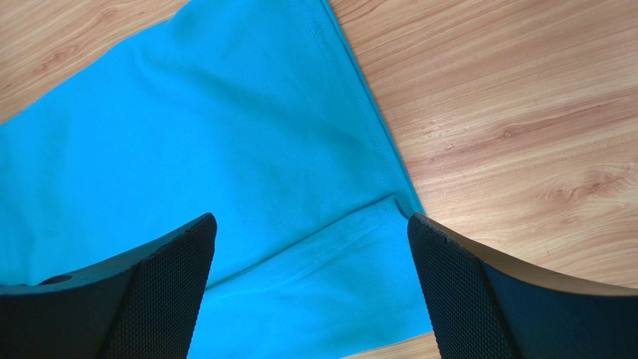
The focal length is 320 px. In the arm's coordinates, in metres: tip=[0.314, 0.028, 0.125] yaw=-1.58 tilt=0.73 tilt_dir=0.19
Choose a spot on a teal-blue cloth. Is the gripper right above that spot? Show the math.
Teal-blue cloth: pixel (218, 120)
Going straight down, the gripper lands at: (340, 176)
Error right in the image: about -0.101 m
Error up in the image: about 0.045 m
Image right, in the arm's axes = (cos(yaw), sin(yaw)) = (cos(-1.58), sin(-1.58)) = (-0.009, -1.000)
Image up, in the arm's axes = (-sin(yaw), cos(yaw)) = (1.000, -0.009)
Move = error right * image right + error up * image up = -0.101 * (-0.009, -1.000) + 0.045 * (1.000, -0.009) = (0.046, 0.101) m
Target = tip + move = (0.314, 0.028) + (0.046, 0.101) = (0.360, 0.129) m
Distance to move = sqrt(0.046^2 + 0.101^2) = 0.111 m
Lined up (within 0.02 m)? 0.111 >= 0.02, so no
